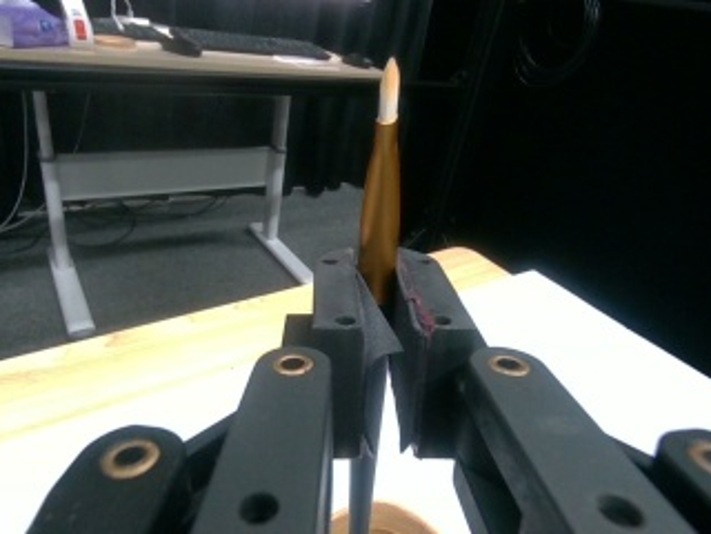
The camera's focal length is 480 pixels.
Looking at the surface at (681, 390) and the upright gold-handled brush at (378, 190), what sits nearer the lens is the upright gold-handled brush at (378, 190).
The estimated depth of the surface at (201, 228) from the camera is 192 centimeters.
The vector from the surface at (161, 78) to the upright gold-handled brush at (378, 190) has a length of 97 centimeters.
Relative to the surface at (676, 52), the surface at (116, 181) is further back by 45 centimeters.
